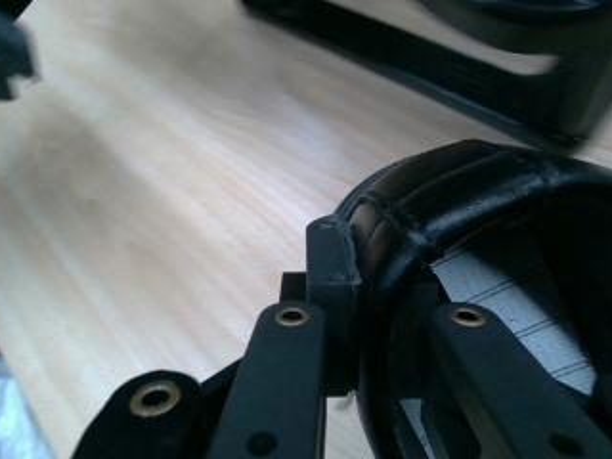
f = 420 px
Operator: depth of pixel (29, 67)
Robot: 195 millimeters
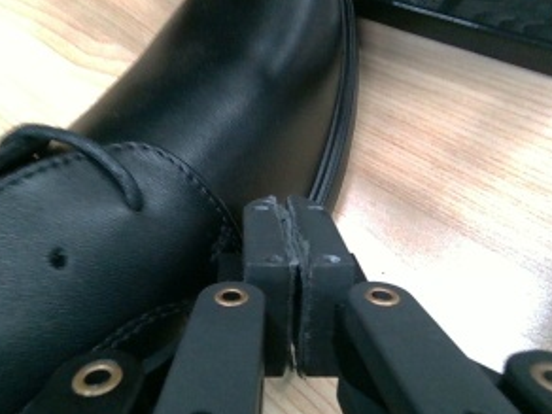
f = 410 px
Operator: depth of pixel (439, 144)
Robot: 159 millimeters
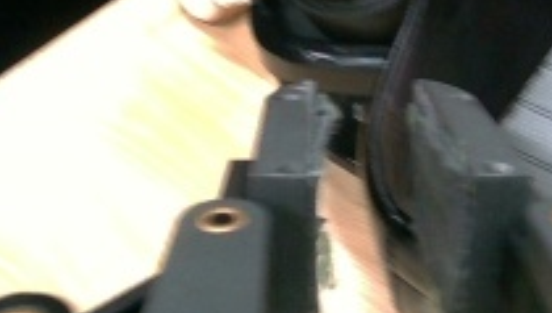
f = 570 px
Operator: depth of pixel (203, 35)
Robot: 467 millimeters
